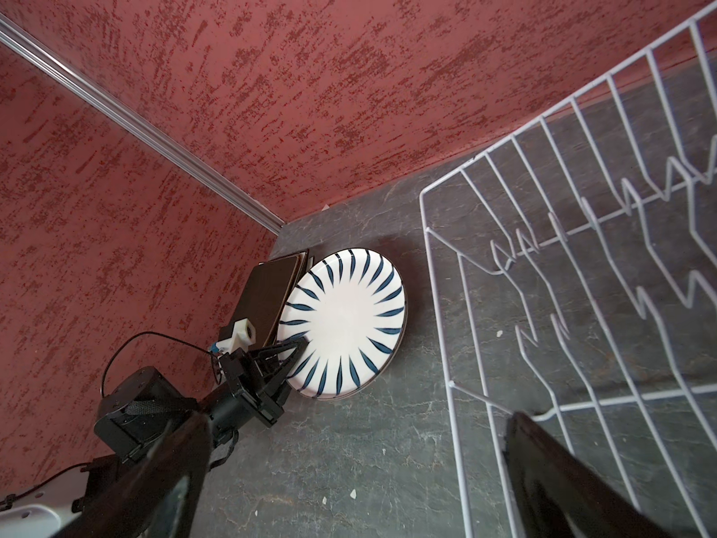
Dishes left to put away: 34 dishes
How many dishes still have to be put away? There are 34 dishes left to put away.
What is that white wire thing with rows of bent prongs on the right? It is a dish rack.
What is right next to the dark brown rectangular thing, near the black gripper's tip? a round blue-striped plate
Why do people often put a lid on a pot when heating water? A lid keeps the heat in, so the water boils faster.
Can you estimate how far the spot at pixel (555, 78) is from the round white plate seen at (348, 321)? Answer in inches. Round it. around 16 in
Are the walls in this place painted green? No, the walls are red.
